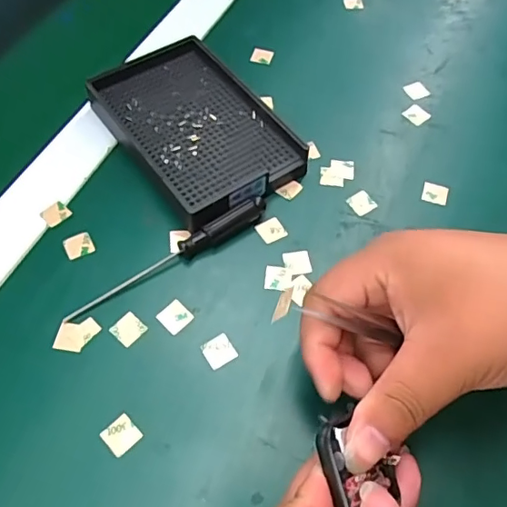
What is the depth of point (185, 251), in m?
0.30
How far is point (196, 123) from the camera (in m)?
0.34
